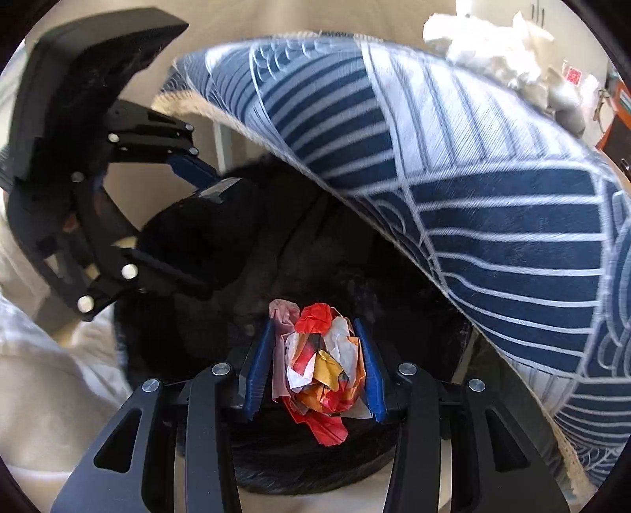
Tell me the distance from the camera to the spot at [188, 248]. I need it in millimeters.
About 110mm.
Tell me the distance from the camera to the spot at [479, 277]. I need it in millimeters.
About 71mm.
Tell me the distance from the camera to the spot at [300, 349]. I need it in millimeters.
About 88mm.
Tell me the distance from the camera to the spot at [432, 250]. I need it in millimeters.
About 86mm.
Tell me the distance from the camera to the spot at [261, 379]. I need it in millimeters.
About 79mm.
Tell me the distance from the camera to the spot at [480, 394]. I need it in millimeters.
About 55mm.
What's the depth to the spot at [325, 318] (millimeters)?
That's 100mm.
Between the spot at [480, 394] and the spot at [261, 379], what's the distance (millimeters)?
It's about 76mm.
